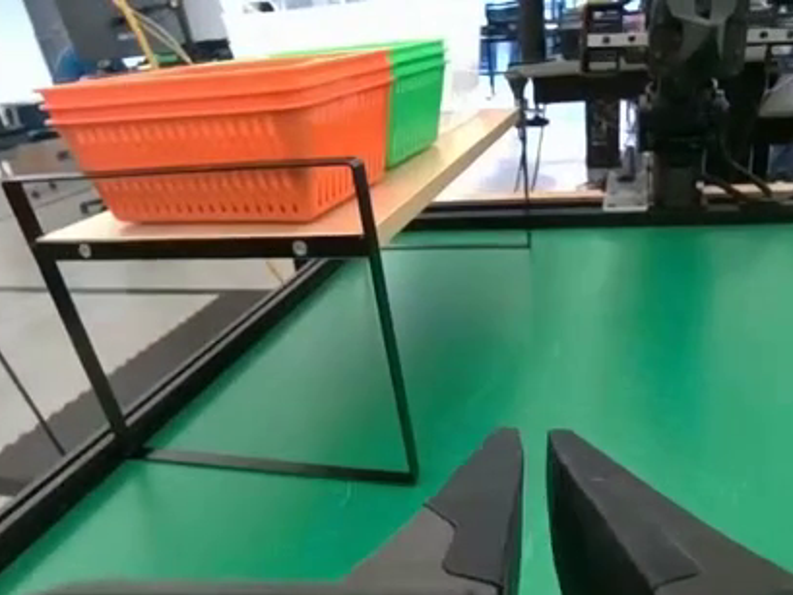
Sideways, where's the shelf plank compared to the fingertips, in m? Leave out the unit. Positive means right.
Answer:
-0.050
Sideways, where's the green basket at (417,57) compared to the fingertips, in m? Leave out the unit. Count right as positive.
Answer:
-0.047
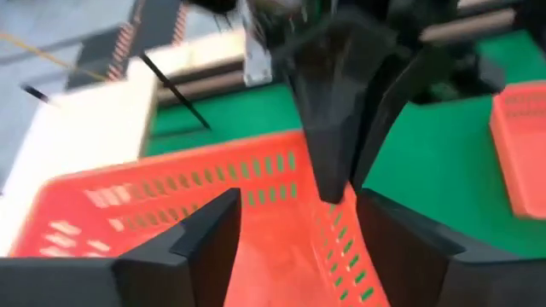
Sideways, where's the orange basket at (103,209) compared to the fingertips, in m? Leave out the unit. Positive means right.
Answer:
-0.125
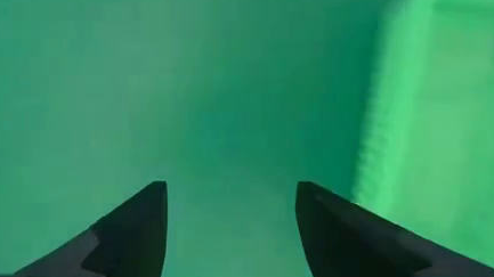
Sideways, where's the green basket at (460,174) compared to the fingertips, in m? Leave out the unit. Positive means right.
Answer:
0.140
